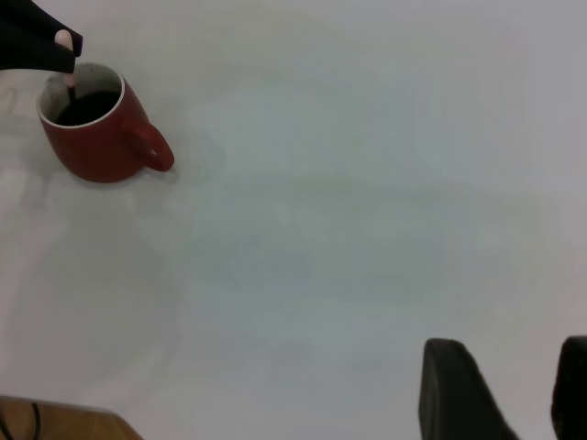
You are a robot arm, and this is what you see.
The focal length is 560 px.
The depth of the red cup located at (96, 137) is 52.5 centimeters.
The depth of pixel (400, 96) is 63.6 centimeters.
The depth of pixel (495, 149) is 59.5 centimeters.
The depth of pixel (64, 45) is 46.9 centimeters.
